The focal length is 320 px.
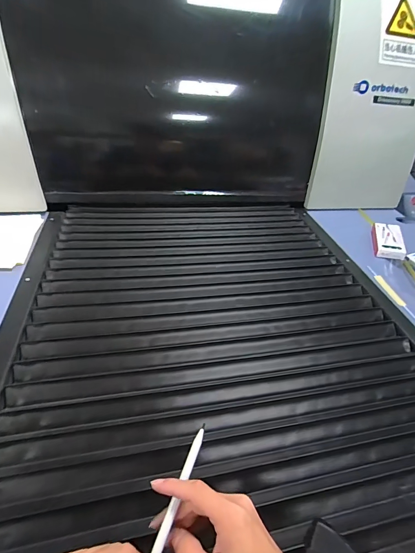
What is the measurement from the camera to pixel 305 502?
405mm

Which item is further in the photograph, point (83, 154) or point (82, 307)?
point (83, 154)

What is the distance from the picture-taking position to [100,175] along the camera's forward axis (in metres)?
2.07

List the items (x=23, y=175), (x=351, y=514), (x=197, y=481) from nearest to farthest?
(x=197, y=481), (x=351, y=514), (x=23, y=175)

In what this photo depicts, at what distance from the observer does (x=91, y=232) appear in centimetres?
88.9

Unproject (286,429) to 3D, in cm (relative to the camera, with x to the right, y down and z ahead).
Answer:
(11.8, 22.8, 46.0)

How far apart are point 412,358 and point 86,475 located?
58.5cm

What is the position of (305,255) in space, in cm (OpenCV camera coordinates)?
(27.1, -5.8, 87.2)

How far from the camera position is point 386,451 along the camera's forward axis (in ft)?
1.48

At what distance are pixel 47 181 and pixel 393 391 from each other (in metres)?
2.04

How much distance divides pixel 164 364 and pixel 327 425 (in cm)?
28.1

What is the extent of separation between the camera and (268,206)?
1.06 meters

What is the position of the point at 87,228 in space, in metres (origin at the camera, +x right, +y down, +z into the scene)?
(-0.327, -0.129, 0.905)

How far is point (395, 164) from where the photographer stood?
1.09m

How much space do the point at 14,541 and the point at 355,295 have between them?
69.8 cm

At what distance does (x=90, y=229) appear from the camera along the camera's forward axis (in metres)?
0.90

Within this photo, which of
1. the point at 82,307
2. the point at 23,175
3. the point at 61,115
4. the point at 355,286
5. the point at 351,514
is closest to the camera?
the point at 351,514

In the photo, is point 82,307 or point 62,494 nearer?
point 62,494

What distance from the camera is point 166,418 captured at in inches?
18.79

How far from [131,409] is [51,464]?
11.9 cm

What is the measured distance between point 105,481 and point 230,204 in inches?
30.99

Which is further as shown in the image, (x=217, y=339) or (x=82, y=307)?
(x=82, y=307)

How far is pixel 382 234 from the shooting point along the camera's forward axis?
2.925 feet
